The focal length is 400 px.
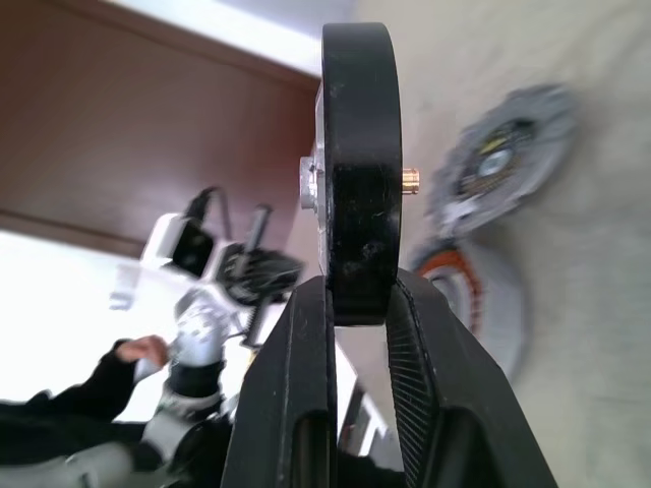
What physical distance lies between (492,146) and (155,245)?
254 mm

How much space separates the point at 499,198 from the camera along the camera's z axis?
195 millimetres

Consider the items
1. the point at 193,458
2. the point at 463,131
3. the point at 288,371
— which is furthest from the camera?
the point at 193,458

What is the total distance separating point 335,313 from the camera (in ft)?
0.301

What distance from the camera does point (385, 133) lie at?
81 millimetres

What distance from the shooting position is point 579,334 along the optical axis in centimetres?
15.9

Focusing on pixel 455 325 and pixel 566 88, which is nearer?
pixel 455 325

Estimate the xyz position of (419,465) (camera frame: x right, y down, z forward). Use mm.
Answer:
(16, 36, 67)

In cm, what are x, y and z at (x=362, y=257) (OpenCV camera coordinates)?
(0.9, 0.2, 8.5)

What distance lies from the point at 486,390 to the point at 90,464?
1.416 ft

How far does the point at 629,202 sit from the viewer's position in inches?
5.94

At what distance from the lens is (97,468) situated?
0.372m

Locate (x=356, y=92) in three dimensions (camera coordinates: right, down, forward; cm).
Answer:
(0.7, -3.2, 8.3)

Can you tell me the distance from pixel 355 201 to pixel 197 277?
0.954ft

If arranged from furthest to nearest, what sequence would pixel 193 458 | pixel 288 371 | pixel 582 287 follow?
pixel 193 458 → pixel 582 287 → pixel 288 371

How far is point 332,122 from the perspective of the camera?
8.1cm

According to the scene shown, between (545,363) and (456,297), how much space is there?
0.199 feet

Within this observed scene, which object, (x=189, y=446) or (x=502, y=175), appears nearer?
(x=502, y=175)

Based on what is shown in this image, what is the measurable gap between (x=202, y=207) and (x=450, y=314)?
299mm

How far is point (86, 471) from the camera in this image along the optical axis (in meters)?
0.368

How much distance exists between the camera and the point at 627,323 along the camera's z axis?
0.469 ft

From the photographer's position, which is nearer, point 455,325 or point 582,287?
point 455,325
